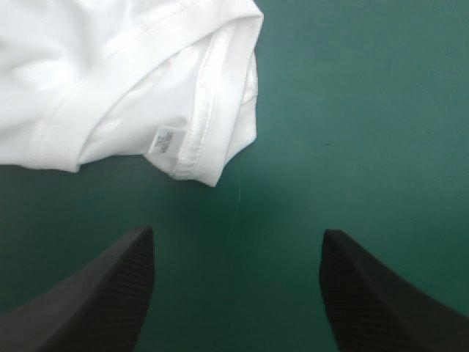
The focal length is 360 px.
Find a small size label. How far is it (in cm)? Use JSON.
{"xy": [166, 143], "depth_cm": 17.7}
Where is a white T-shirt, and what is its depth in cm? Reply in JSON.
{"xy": [152, 78], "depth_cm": 20.5}
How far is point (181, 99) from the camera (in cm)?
18.7
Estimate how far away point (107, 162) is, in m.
0.21
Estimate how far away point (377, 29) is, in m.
0.22
